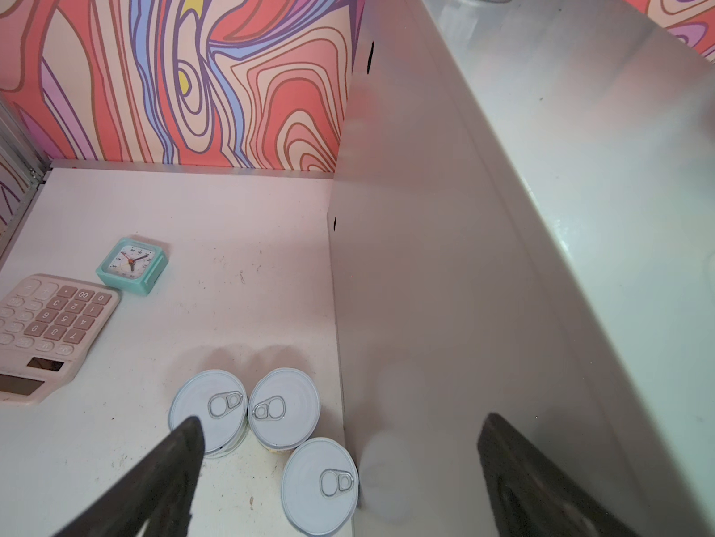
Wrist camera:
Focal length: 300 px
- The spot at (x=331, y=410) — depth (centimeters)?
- It's about 37.9 centimeters away.
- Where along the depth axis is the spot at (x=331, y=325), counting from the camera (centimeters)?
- Approximately 43.7 centimeters.
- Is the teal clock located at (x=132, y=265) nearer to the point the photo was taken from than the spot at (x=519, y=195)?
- no
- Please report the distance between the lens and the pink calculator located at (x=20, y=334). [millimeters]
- It's 322 millimeters away.
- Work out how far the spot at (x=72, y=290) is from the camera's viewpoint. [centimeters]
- It's about 36.5 centimeters away.
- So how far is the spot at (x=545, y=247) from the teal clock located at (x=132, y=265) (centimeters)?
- Roughly 46.9 centimeters.
